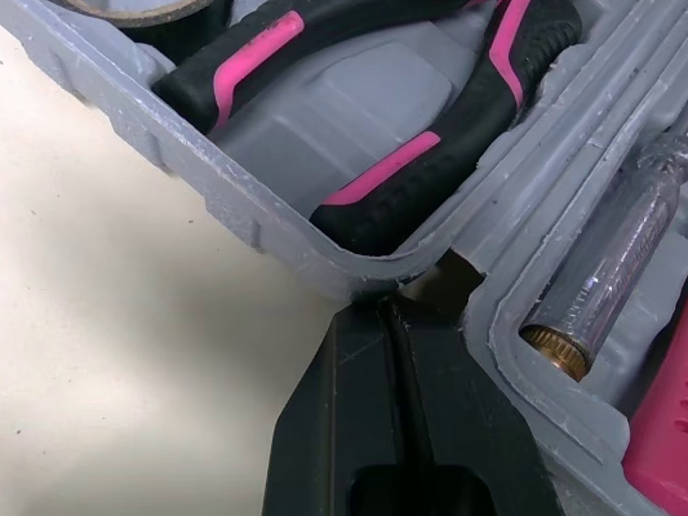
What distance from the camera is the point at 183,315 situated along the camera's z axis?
0.295 feet

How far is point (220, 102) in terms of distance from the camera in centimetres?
9.8

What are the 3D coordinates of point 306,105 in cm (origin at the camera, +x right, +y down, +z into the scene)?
(-0.8, -3.2, 10.8)

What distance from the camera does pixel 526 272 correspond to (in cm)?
9.4

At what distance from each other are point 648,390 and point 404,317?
5.1 centimetres

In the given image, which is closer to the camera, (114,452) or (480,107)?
(114,452)

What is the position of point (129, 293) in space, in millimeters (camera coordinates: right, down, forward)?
(-38, 6, 90)

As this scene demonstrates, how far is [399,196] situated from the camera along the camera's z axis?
9.4 cm

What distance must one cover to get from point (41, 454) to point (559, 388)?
8.4 centimetres

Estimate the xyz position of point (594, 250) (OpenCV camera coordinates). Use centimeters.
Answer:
(5.1, -0.1, 10.3)

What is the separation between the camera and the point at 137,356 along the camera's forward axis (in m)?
0.086

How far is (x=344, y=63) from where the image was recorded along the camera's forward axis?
11.4 cm

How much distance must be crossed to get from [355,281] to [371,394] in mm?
25

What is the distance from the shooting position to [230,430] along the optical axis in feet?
0.276

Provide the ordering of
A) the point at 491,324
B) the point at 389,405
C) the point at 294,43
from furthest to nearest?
the point at 294,43 → the point at 491,324 → the point at 389,405

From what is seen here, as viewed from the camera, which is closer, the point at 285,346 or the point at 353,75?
the point at 285,346

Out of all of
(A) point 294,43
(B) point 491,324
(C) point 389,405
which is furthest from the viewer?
(A) point 294,43

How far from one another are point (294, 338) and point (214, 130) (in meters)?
0.045

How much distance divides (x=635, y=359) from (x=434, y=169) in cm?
5.5

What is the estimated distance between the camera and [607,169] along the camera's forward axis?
0.360 feet

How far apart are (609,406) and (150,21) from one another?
114 millimetres

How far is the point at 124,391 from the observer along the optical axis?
0.275 feet
